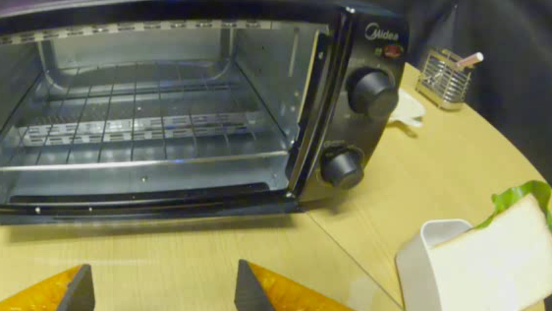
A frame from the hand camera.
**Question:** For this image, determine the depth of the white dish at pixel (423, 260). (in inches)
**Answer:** 8.7 in

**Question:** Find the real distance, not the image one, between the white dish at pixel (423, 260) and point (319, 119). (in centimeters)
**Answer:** 14.8 cm

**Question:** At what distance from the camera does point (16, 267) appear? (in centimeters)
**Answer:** 17.6 cm

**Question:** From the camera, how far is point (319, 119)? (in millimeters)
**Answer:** 217 mm

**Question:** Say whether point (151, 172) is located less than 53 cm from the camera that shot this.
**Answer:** yes

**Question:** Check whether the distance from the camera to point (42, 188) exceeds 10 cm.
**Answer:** yes

